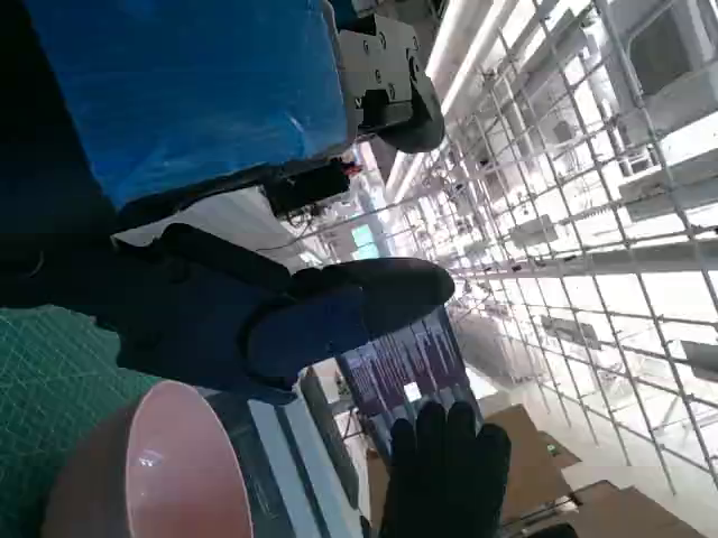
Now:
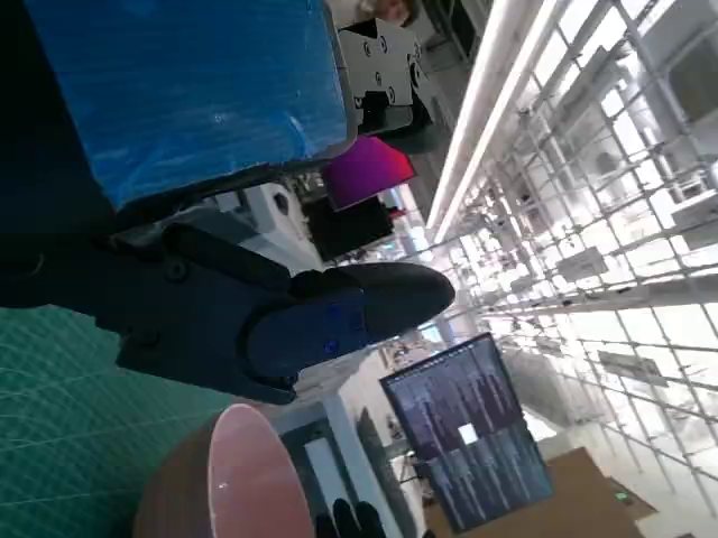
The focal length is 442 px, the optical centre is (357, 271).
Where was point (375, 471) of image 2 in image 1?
[319, 428]
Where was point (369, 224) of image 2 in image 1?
[326, 181]
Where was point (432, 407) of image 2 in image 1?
[378, 365]
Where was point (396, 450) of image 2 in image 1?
[342, 406]
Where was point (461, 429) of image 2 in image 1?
[406, 387]
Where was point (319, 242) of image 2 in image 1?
[270, 196]
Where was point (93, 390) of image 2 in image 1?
out of view
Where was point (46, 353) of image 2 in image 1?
out of view
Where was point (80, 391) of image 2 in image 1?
out of view
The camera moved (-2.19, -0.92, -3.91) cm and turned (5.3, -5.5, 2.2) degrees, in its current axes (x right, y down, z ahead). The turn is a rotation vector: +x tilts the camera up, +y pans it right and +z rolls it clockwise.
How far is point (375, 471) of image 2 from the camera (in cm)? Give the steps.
Same point in image 1: (319, 428)
Lens distortion: small
Corrected for the turn = (319, 428) rotated by (-5.3, 5.5, -2.2) degrees = (368, 476)
Disparity in x = 368 - 375 = -7 px, too small to triangulate
Depth by eye ≈ 118.4 cm
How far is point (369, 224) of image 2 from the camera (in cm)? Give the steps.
Same point in image 1: (326, 181)
Lens distortion: small
Corrected for the turn = (326, 181) rotated by (-5.3, 5.5, -2.2) degrees = (366, 224)
Disparity in x = 366 - 369 = -3 px, too small to triangulate
Depth by eye ≈ 195.3 cm
